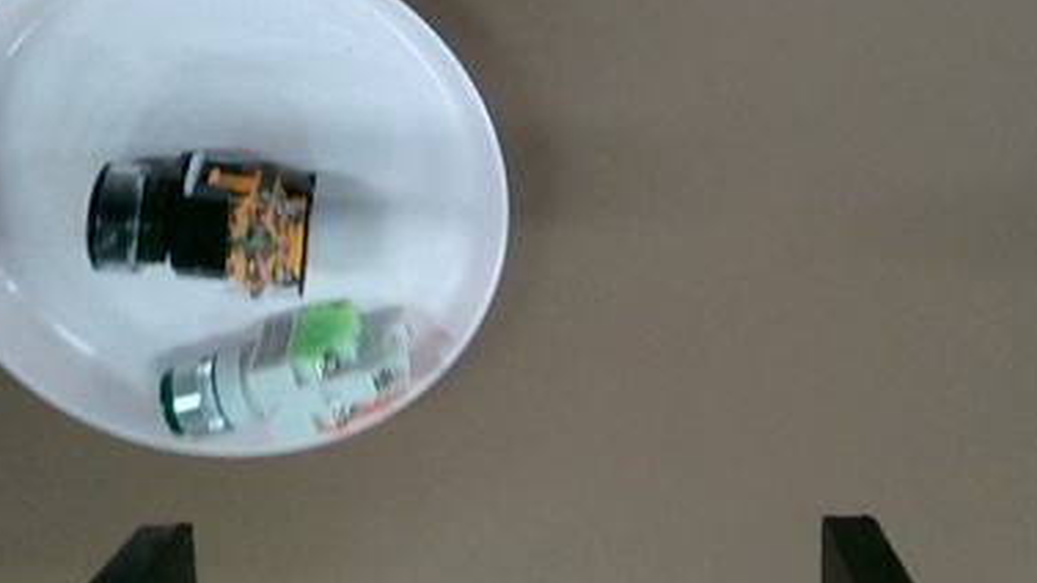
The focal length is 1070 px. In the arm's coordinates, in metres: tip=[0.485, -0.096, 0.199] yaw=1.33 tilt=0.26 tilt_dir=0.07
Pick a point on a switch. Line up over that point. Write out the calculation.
Switch: pixel (281, 369)
Going straight down, the gripper lands at: (488, 134)
Error right in the image ≈ -0.068 m
Error up in the image ≈ -0.070 m
Image right, in the arm's axes = (cos(yaw), sin(yaw)) = (cos(1.33), sin(1.33)) = (0.238, 0.971)
Image up, in the arm's axes = (-sin(yaw), cos(yaw)) = (-0.971, 0.238)
Move = error right · image right + error up · image up = -0.068 · (0.238, 0.971) + (-0.070) · (-0.971, 0.238) = (0.052, -0.083) m
Target = tip + move = (0.485, -0.096) + (0.052, -0.083) = (0.537, -0.179) m
Length of the move = √(0.052² + (-0.083)²) = 0.098 m
Lined up to begin with (within 0.02 m)? 0.098 ≥ 0.02, so no
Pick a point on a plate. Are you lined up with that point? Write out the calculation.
Plate: pixel (20, 70)
Going straight down, the gripper lands at: (488, 134)
Error right in the image ≈ -0.144 m
Error up in the image ≈ 0.022 m
Image right, in the arm's axes = (cos(yaw), sin(yaw)) = (cos(1.33), sin(1.33)) = (0.238, 0.971)
Image up, in the arm's axes = (-sin(yaw), cos(yaw)) = (-0.971, 0.238)
Move = error right · image right + error up · image up = -0.144 · (0.238, 0.971) + 0.022 · (-0.971, 0.238) = (-0.056, -0.135) m
Target = tip + move = (0.485, -0.096) + (-0.056, -0.135) = (0.429, -0.231) m
Length of the move = √((-0.056)² + (-0.135)²) = 0.146 m
Lined up (within 0.02 m)? 0.146 ≥ 0.02, so no
